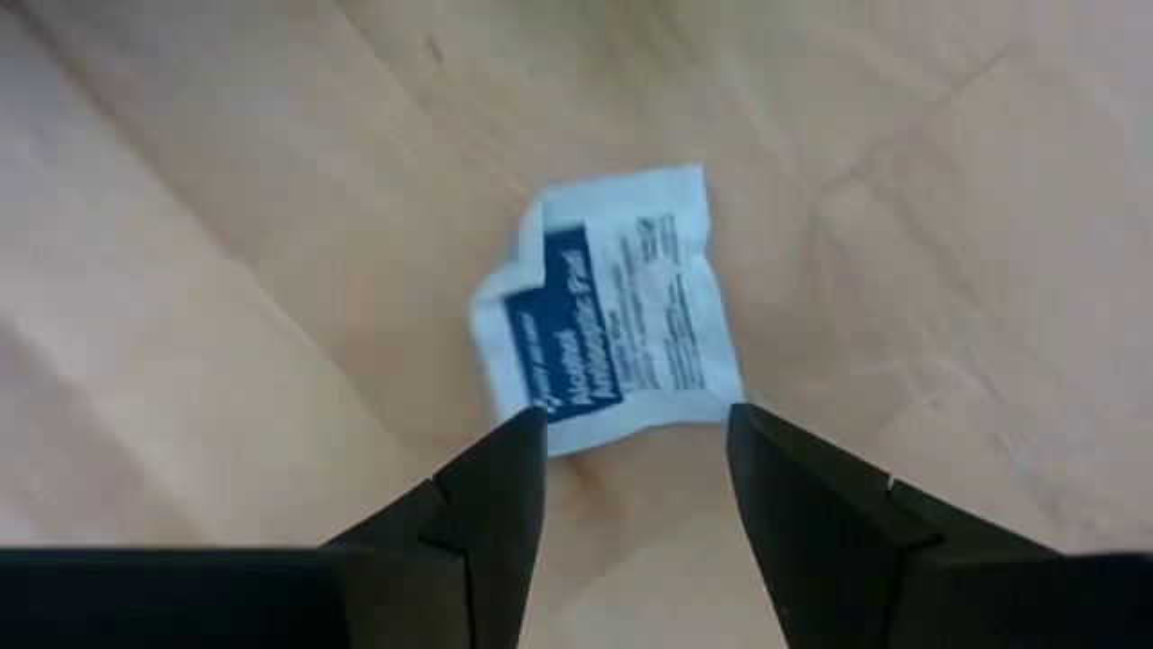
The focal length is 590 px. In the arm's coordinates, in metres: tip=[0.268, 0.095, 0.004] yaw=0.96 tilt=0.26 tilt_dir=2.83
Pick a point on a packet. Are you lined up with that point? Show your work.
Packet: pixel (609, 339)
Going straight down, the gripper lands at: (634, 415)
Offset right in the image ≈ -0.005 m
Offset up in the image ≈ 0.015 m
Image right, in the arm's axes = (cos(yaw), sin(yaw)) = (cos(0.96), sin(0.96)) = (0.574, 0.819)
Image up, in the arm's axes = (-sin(yaw), cos(yaw)) = (-0.819, 0.574)
Move = offset right * image right + offset up * image up = -0.005 * (0.574, 0.819) + 0.015 * (-0.819, 0.574) = (-0.015, 0.005) m
Target = tip + move = (0.268, 0.095) + (-0.015, 0.005) = (0.253, 0.100) m
Length of the move = sqrt((-0.015)^2 + 0.005^2) = 0.016 m
Lined up (within 0.02 m)? 0.016 < 0.02, so yes
